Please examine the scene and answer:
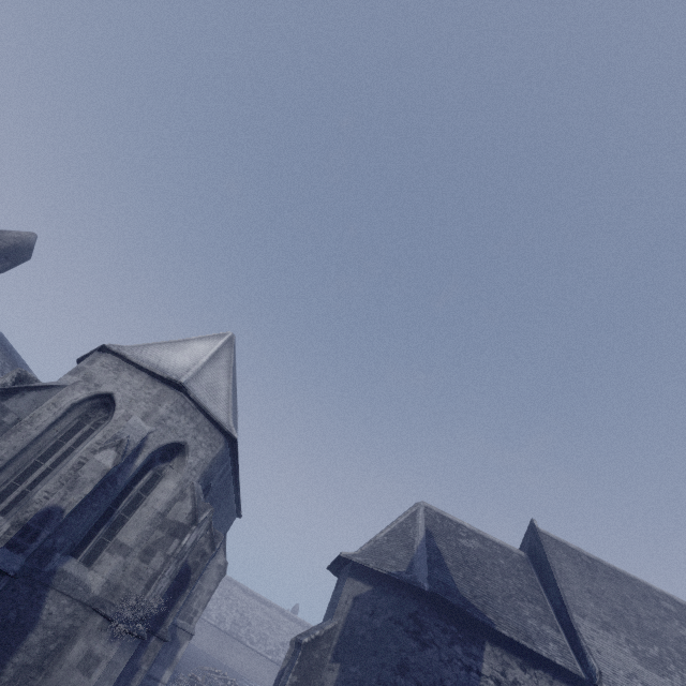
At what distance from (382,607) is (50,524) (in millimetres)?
11553

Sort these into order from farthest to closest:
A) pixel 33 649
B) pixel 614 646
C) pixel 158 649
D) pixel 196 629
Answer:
pixel 196 629, pixel 614 646, pixel 158 649, pixel 33 649

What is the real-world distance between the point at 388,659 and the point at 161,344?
45.0 ft

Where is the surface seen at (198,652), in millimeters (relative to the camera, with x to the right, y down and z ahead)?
(-18021, 38654, 42875)

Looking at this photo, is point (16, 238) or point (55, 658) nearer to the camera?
point (55, 658)

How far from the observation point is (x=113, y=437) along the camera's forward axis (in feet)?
28.9

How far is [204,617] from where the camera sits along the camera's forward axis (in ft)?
164

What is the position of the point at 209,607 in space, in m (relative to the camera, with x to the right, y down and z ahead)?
(-20.16, 39.91, 51.81)

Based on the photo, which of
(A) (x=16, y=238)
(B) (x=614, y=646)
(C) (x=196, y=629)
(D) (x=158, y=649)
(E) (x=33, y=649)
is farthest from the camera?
(C) (x=196, y=629)

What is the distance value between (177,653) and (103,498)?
40.5ft

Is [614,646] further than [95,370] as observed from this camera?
Yes

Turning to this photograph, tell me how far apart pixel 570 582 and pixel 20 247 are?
32031 mm

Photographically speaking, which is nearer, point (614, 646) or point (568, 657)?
point (568, 657)

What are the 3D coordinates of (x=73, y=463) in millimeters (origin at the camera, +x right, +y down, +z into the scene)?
(-7037, 3148, 8953)

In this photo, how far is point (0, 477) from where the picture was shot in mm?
8570

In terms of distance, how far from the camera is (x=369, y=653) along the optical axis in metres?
12.2

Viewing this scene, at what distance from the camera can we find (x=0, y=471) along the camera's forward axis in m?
8.58

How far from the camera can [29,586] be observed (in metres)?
7.57

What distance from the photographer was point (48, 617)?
25.6 feet

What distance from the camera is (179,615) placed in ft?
53.1

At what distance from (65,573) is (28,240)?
18.5 metres

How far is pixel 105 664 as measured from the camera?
7648mm

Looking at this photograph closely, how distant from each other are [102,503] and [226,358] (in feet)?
22.5
